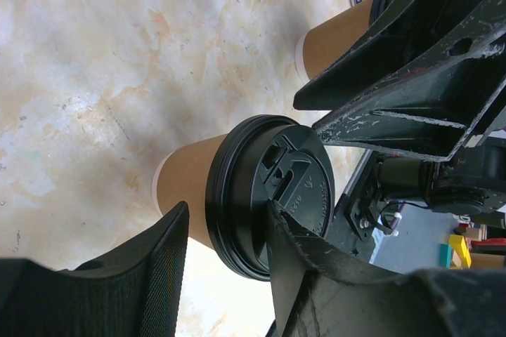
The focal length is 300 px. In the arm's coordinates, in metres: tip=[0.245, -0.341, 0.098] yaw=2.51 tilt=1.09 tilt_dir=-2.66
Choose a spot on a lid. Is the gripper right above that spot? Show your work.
Lid: pixel (271, 194)
Where the gripper would land: (226, 207)
Error right in the picture ~ 0.017 m
Error up in the picture ~ 0.006 m
Picture right, in the arm's axes = (cos(yaw), sin(yaw)) = (cos(2.51), sin(2.51)) = (-0.807, 0.590)
Picture up, in the arm's axes = (-sin(yaw), cos(yaw)) = (-0.590, -0.807)
Move = error right * picture right + error up * picture up = 0.017 * (-0.807, 0.590) + 0.006 * (-0.590, -0.807) = (-0.017, 0.005) m
Goal = tip + move = (0.245, -0.341) + (-0.017, 0.005) = (0.228, -0.336) m
Distance to move = sqrt((-0.017)**2 + 0.005**2) = 0.018 m
Lined up (within 0.02 m)? 0.018 < 0.02, so yes
